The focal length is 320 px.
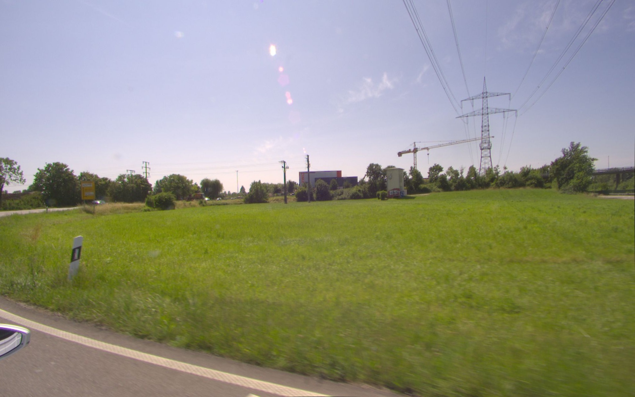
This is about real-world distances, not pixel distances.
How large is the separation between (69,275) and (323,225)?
17941mm

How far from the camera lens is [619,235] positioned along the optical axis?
47.9ft

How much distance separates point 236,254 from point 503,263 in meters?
8.49

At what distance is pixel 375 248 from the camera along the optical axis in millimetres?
12252

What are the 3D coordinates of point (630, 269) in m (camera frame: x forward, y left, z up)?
(8.29, -7.97, -1.59)

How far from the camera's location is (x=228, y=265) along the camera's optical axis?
32.1 feet

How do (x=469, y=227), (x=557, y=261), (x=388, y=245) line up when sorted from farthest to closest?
(x=469, y=227) → (x=388, y=245) → (x=557, y=261)

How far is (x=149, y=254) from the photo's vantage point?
39.0ft

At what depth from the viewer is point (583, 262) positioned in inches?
363

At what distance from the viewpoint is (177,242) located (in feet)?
50.7

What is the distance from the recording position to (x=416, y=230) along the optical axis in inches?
722

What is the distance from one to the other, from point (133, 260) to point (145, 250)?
244cm

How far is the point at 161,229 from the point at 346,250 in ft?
54.6

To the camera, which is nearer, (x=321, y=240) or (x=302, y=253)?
(x=302, y=253)

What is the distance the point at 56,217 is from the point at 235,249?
32940 mm

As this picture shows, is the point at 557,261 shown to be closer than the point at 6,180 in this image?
Yes

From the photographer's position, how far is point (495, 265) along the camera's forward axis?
9335 mm

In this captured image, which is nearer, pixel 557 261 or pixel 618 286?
pixel 618 286

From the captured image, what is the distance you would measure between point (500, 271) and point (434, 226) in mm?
12911

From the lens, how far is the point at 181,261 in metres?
10.6

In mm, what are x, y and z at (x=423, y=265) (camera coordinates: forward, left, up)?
(9444, -3079, -1698)

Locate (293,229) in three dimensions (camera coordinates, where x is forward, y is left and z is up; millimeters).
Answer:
(20788, 1546, -1554)

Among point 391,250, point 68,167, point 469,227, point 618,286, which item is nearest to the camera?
point 618,286
